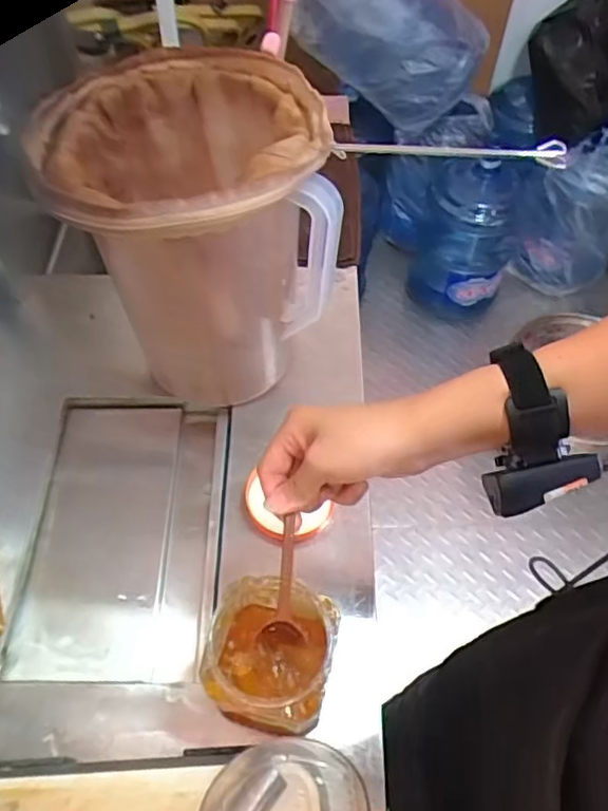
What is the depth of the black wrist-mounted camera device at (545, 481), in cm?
40.2
